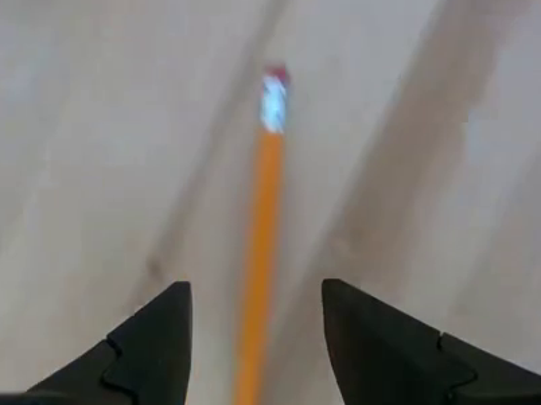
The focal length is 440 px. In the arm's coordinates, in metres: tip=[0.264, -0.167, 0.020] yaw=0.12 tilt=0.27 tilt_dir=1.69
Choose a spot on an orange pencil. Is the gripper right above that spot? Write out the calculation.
Orange pencil: pixel (273, 98)
Going straight down, the gripper lands at: (244, 267)
Error right in the picture ≈ 0.010 m
Error up in the picture ≈ 0.055 m
Picture right, in the arm's axes = (cos(yaw), sin(yaw)) = (cos(0.12), sin(0.12)) = (0.993, 0.120)
Picture up, in the arm's axes = (-sin(yaw), cos(yaw)) = (-0.120, 0.993)
Move = error right · picture right + error up · picture up = 0.010 · (0.993, 0.120) + 0.055 · (-0.120, 0.993) = (0.003, 0.056) m
Goal = tip + move = (0.264, -0.167) + (0.003, 0.056) = (0.267, -0.111) m
Length of the move = √(0.003² + 0.056²) = 0.056 m
Lined up (within 0.02 m)? 0.056 ≥ 0.02, so no
